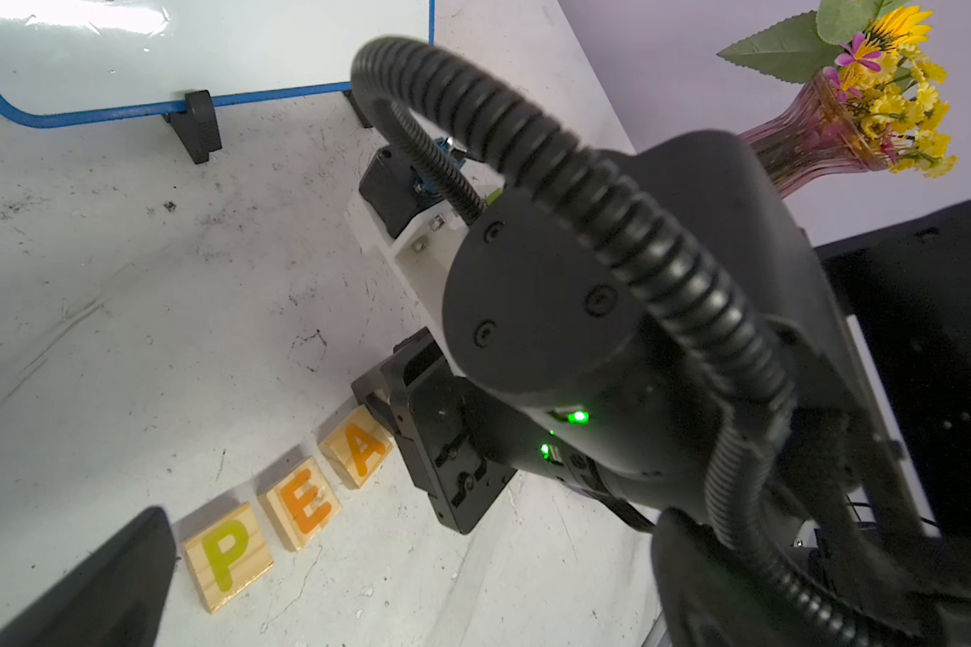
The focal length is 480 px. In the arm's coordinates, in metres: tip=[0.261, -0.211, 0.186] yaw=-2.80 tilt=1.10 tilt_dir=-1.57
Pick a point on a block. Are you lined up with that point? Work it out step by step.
Block: pixel (229, 552)
Where the gripper would land if lowered straight down: (224, 553)
Gap right in the picture ≈ 0.003 m
Gap up in the picture ≈ 0.000 m
Picture right, in the arm's axes = (cos(yaw), sin(yaw)) = (cos(-2.80), sin(-2.80)) = (-0.942, -0.335)
Picture up, in the arm's axes = (-sin(yaw), cos(yaw)) = (0.335, -0.942)
Move = gap right × picture right + gap up × picture up = 0.003 × (-0.942, -0.335) + 0.000 × (0.335, -0.942) = (-0.003, -0.001) m
Target = tip + move = (0.261, -0.211) + (-0.003, -0.001) = (0.258, -0.212) m
Distance to move = √((-0.003)² + (-0.001)²) = 0.003 m
Lined up (within 0.02 m)? 0.003 < 0.02, so yes
